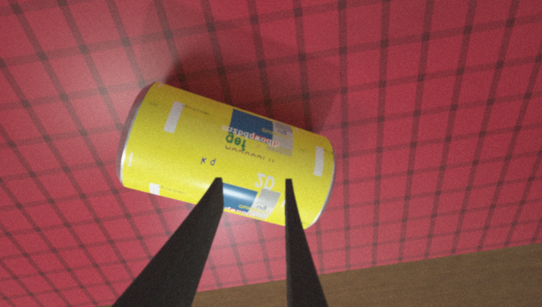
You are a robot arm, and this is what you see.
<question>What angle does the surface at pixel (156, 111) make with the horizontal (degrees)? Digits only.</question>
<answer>55</answer>
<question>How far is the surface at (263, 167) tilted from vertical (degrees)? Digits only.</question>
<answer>57</answer>
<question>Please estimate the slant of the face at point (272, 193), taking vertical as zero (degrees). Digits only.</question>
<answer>80</answer>
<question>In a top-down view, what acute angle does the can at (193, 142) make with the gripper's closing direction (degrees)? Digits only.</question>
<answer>21</answer>
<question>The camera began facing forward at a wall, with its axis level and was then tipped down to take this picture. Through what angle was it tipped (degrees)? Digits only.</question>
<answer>59</answer>
